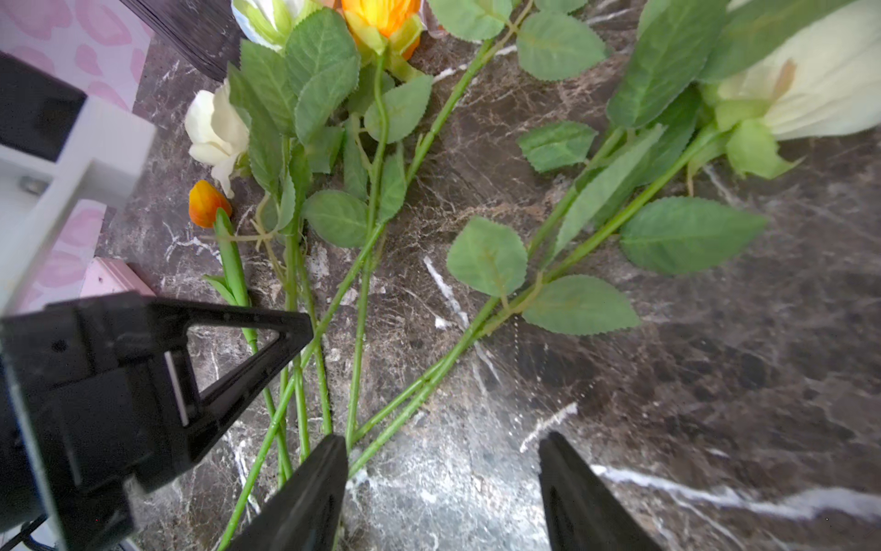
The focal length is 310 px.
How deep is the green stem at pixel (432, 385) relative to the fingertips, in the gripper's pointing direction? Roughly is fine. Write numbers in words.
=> seven centimetres
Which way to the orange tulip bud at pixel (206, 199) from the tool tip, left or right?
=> left
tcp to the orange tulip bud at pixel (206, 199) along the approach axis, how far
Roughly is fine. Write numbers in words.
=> twenty-three centimetres
